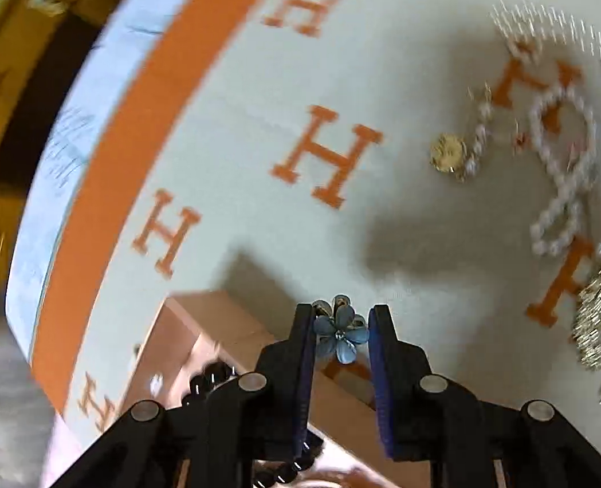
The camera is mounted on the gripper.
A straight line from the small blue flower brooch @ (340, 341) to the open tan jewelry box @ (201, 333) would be 6 cm long.
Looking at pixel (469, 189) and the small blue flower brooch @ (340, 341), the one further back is pixel (469, 189).
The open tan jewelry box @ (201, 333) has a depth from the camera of 14 cm.
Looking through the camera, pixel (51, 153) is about 29 cm away.
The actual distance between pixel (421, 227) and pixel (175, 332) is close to 13 cm.
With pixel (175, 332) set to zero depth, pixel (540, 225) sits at -3 cm.
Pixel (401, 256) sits 16 cm from the camera.
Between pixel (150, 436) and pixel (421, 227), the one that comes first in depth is pixel (150, 436).
